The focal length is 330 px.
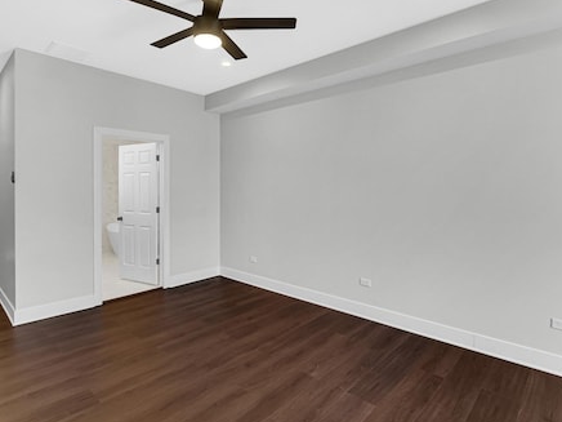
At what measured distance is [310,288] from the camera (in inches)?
171

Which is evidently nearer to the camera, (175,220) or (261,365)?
(261,365)

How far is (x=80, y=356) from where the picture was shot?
2938 millimetres

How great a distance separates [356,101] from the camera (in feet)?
12.3

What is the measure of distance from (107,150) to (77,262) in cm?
410

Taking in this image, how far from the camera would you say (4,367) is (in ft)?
9.06

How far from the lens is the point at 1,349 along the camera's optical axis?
120 inches

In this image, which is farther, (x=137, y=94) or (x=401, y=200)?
(x=137, y=94)

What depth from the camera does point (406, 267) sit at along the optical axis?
349 centimetres

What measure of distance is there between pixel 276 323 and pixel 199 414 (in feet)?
5.05

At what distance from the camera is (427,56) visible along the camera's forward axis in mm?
3015

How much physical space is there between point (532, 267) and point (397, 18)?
93.3 inches

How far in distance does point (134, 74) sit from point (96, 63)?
0.48 metres

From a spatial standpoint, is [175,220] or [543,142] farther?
[175,220]

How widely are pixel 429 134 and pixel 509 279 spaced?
4.80 ft

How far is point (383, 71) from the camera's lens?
11.3 feet

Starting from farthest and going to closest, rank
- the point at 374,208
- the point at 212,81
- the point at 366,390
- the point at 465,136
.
1. the point at 212,81
2. the point at 374,208
3. the point at 465,136
4. the point at 366,390

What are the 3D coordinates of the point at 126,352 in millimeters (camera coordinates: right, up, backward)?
(-1368, -1244, -3013)

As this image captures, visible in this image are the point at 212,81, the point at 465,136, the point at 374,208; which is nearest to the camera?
the point at 465,136

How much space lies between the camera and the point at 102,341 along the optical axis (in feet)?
10.6

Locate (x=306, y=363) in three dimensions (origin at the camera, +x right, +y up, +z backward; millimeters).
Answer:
(210, -1270, -2885)

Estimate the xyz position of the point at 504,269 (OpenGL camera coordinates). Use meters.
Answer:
(1.92, -0.49, -2.90)

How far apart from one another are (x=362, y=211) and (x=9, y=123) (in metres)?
4.11
